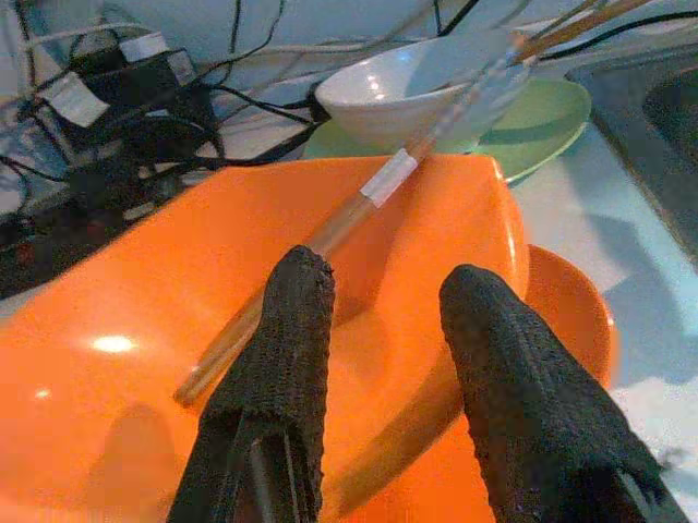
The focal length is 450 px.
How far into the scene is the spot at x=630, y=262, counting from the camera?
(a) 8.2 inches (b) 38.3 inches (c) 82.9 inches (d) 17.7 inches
(a) 8.2 inches
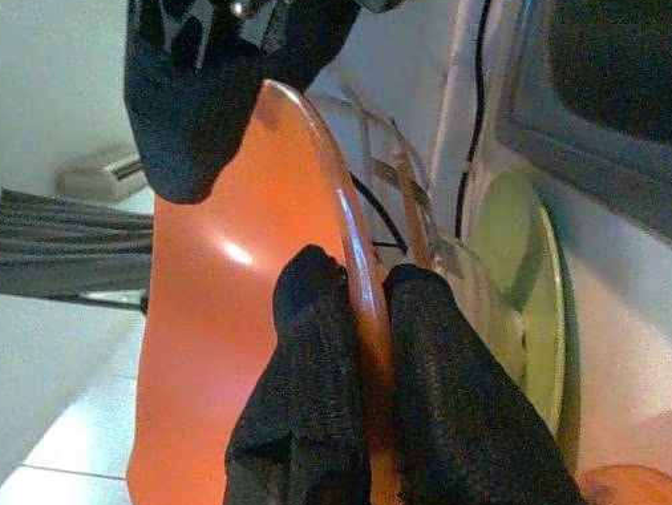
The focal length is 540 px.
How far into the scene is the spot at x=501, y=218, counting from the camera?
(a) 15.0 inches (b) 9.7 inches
(a) 15.0 inches
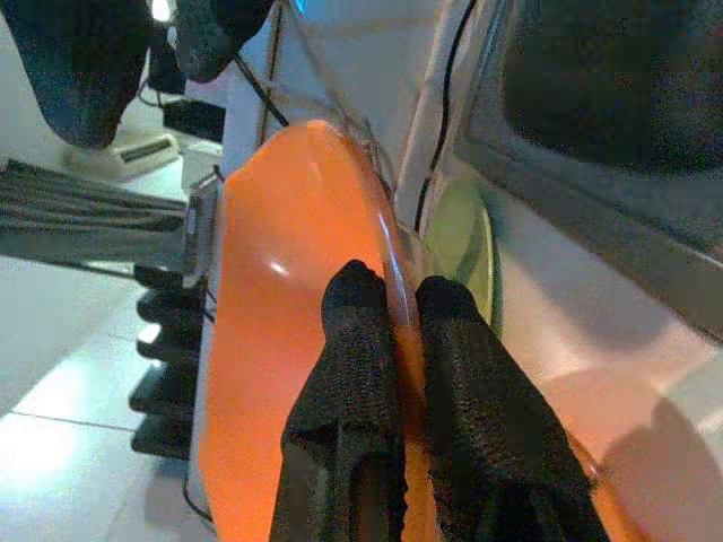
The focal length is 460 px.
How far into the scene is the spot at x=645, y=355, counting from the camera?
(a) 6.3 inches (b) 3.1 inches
(a) 6.3 inches
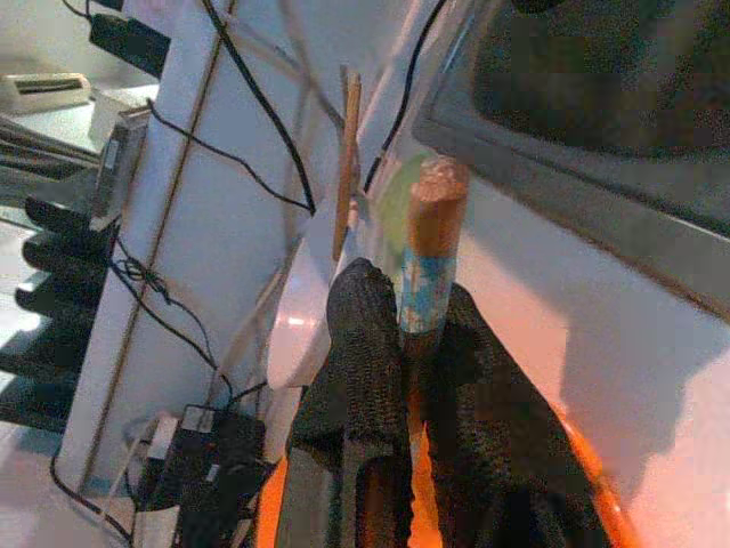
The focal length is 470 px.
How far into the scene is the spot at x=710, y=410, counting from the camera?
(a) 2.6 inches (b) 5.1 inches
(b) 5.1 inches
